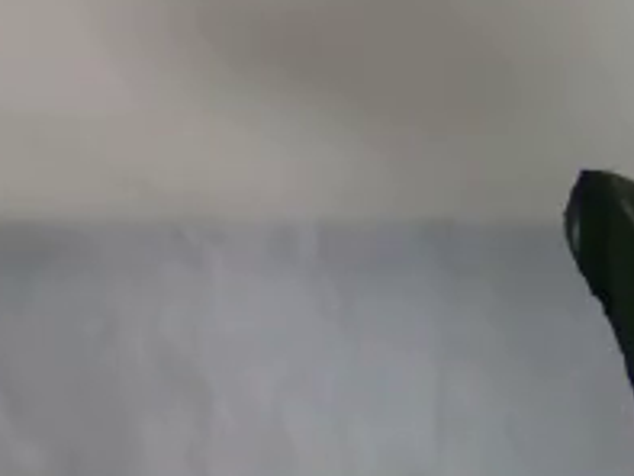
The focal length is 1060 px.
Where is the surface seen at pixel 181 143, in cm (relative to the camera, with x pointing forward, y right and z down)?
(47.1, -6.1, -4.3)

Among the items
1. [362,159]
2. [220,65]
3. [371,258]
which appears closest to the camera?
[220,65]

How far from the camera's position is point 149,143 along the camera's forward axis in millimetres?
473

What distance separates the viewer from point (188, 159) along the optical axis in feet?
1.63

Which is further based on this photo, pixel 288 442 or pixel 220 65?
pixel 288 442

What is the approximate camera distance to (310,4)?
321mm

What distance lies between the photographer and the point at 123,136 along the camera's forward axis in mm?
462

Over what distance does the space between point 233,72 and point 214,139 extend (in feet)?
0.29

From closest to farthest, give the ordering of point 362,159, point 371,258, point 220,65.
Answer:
1. point 220,65
2. point 362,159
3. point 371,258

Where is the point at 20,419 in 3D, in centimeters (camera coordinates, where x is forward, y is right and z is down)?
(89.1, -25.7, 15.9)

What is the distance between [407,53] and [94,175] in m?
0.23

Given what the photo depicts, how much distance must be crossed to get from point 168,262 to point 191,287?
32 mm

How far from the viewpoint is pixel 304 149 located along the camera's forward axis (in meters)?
0.48

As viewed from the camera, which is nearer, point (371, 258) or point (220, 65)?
point (220, 65)

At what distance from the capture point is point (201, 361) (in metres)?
0.83

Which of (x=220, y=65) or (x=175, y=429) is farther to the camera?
(x=175, y=429)

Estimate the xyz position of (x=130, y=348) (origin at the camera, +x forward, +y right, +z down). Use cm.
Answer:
(85.6, -15.4, 9.1)

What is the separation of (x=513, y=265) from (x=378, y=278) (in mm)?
93

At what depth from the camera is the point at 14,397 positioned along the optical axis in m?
0.90

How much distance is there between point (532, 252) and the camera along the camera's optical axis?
745 millimetres

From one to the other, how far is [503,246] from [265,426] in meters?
0.22

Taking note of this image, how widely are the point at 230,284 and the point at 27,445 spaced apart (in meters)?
0.24

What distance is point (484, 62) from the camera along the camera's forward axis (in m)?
0.36
